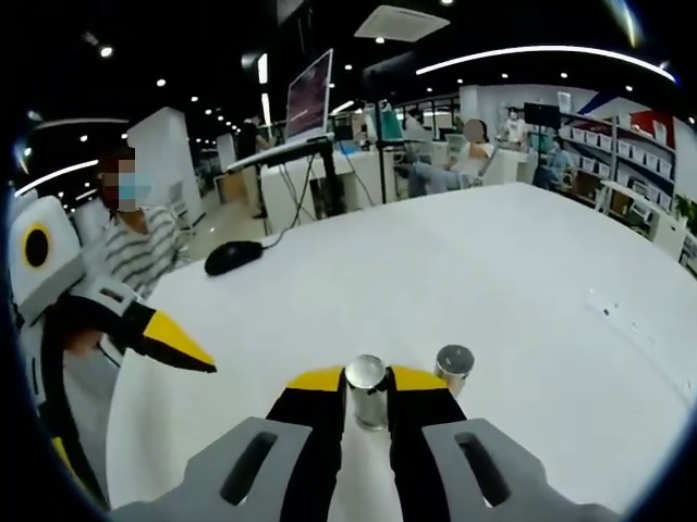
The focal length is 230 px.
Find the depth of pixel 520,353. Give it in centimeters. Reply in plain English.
Pixel 520,353 sits about 15.2 cm away.

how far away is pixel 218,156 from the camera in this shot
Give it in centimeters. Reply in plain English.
405.8 cm.

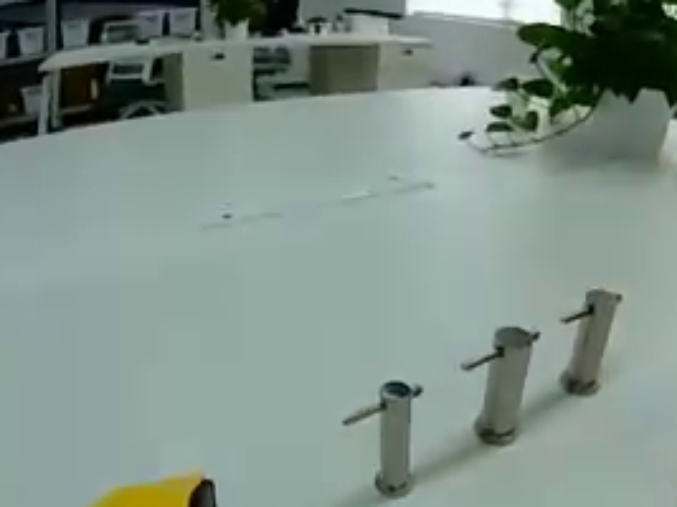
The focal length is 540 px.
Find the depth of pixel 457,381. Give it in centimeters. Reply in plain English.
Pixel 457,381 sits about 31.7 cm away.

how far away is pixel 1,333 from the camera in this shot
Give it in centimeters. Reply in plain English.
35.7 cm.

